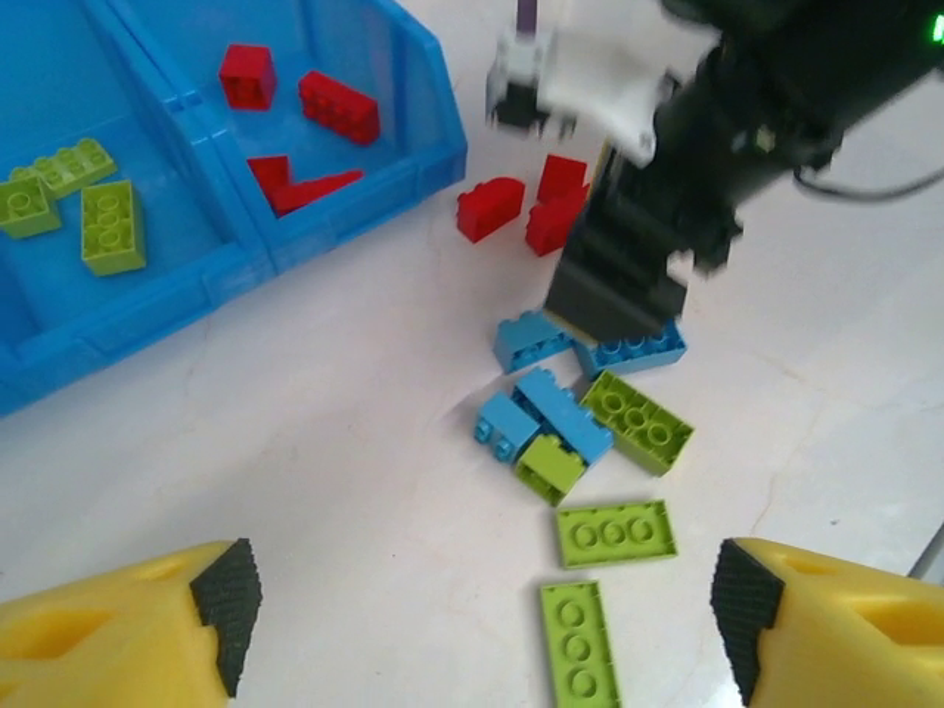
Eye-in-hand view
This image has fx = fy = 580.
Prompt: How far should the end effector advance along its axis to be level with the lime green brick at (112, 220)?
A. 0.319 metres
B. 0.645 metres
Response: A

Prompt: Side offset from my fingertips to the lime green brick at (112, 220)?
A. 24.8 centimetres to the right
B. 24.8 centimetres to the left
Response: B

